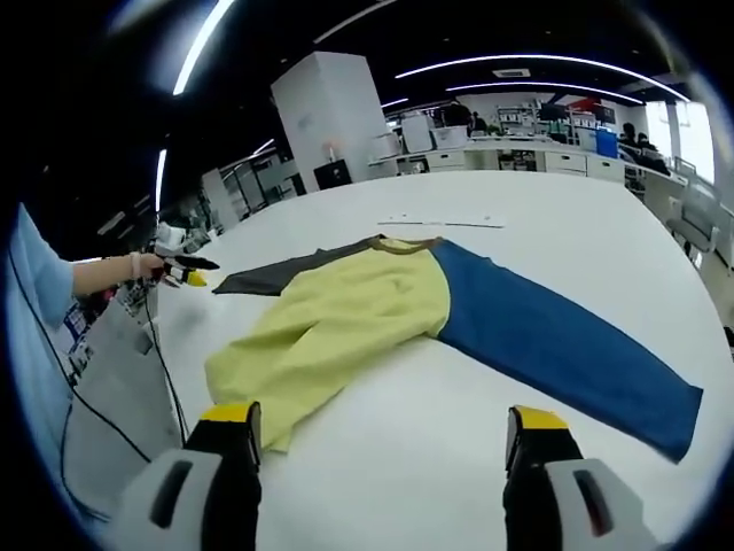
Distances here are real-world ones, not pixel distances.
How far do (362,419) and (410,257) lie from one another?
0.850 feet

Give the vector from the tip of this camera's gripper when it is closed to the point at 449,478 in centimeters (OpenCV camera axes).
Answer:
(3.6, 7.1, -0.3)

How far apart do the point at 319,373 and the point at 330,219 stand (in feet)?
1.95

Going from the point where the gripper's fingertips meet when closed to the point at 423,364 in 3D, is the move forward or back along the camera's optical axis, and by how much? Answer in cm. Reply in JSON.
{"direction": "forward", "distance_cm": 8.7}

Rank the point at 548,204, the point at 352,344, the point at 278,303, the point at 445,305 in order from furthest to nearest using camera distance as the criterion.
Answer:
the point at 548,204
the point at 278,303
the point at 445,305
the point at 352,344

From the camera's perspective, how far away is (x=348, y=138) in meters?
2.34

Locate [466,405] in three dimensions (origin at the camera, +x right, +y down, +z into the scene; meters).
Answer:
(0.069, 0.089, 0.168)

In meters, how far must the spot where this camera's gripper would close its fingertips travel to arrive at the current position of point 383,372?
0.09

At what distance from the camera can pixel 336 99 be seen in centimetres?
208.3

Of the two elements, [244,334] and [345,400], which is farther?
[244,334]

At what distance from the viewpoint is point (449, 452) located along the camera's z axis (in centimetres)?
14.1

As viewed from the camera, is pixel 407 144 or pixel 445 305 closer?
pixel 445 305

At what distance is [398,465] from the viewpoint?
14.2cm

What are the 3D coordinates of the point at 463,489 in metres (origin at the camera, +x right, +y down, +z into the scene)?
(0.056, 0.131, 0.114)

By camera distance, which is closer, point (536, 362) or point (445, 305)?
point (536, 362)

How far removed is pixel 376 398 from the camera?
0.20 meters

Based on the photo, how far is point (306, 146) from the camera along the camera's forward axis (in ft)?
8.43

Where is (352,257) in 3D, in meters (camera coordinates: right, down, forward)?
(-0.048, -0.063, 0.431)

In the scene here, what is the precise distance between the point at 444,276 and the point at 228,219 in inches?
227.19

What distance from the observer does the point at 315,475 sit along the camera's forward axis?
0.14 metres

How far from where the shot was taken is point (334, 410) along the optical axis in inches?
7.71

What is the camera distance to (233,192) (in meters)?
4.52

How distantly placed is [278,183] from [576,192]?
5363mm

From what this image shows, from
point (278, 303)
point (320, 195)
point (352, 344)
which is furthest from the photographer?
point (320, 195)

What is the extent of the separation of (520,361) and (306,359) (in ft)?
0.64

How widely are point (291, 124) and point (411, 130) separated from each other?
1.65 metres

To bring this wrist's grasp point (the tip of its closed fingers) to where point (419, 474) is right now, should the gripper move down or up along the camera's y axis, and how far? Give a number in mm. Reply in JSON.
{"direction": "down", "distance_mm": 72}
